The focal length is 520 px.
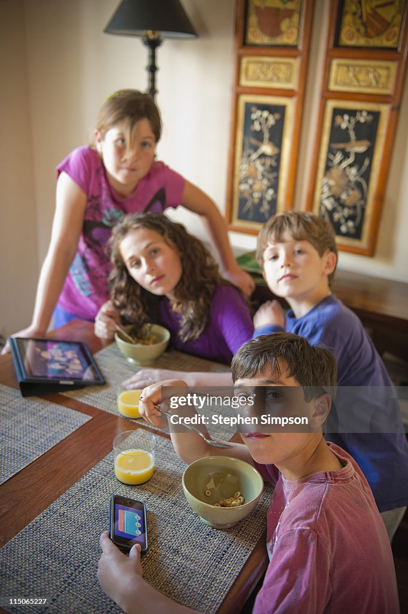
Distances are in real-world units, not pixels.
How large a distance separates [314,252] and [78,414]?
0.80m

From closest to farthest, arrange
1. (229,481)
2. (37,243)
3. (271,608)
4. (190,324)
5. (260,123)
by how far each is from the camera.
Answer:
(271,608)
(229,481)
(190,324)
(260,123)
(37,243)

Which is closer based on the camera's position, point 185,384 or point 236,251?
point 185,384

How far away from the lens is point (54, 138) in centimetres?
322

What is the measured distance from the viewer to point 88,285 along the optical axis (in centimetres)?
202

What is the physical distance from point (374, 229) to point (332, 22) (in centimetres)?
91

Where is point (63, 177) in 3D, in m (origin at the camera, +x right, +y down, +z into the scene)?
(-0.50, -0.46, 1.86)

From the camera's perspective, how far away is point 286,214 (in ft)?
5.20

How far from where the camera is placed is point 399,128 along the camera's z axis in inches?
88.0

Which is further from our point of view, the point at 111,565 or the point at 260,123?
the point at 260,123

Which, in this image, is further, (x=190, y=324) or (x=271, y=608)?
(x=190, y=324)

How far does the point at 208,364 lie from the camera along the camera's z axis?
163 cm

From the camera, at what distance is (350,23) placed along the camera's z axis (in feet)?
7.23

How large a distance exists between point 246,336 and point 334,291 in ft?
2.59

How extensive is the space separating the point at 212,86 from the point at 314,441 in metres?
2.17

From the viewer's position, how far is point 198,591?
871 millimetres

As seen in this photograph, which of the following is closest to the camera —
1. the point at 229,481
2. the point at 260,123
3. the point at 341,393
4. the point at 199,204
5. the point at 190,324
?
the point at 229,481

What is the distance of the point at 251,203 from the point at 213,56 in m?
0.74

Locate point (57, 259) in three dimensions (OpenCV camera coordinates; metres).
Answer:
(-0.51, -0.16, 1.81)

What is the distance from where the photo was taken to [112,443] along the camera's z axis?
3.94 feet

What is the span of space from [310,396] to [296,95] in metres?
1.86

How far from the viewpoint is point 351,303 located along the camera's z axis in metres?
2.13

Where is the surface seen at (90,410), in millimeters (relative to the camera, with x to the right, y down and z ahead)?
(-292, 267, 1345)
